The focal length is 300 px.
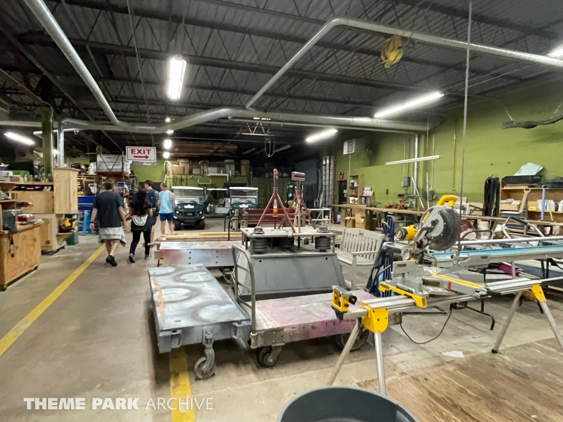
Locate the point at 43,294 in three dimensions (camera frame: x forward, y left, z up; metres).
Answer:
(4.54, 3.55, -1.24)

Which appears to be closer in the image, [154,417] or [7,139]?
[154,417]

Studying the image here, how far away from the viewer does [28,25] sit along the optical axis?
18.3ft

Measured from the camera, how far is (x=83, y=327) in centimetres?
348

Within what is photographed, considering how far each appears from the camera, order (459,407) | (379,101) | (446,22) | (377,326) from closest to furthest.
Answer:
(377,326), (459,407), (446,22), (379,101)

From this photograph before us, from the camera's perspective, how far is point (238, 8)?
4648 millimetres

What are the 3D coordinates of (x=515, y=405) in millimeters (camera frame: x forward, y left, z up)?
(2275, -1750, -1450)

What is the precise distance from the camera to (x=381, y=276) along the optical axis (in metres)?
3.76

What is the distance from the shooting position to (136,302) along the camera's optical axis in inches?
168

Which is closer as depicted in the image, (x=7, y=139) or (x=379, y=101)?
(x=379, y=101)

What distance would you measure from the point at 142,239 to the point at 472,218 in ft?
31.7

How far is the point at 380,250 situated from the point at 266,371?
6.17ft

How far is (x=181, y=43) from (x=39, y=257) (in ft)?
16.7

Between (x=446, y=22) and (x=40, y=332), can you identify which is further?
(x=446, y=22)

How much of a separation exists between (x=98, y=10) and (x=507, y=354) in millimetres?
7410

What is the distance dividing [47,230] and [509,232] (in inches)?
405

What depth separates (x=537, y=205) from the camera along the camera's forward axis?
6.62m

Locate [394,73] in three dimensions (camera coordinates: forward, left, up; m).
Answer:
(7.70, -2.85, 3.48)

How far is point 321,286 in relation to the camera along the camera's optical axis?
4.15 m

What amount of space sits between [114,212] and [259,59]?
14.4 feet

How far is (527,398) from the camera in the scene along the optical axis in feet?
7.72

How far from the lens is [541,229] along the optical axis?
664 cm

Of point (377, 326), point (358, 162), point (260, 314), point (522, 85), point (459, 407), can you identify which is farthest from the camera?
point (358, 162)
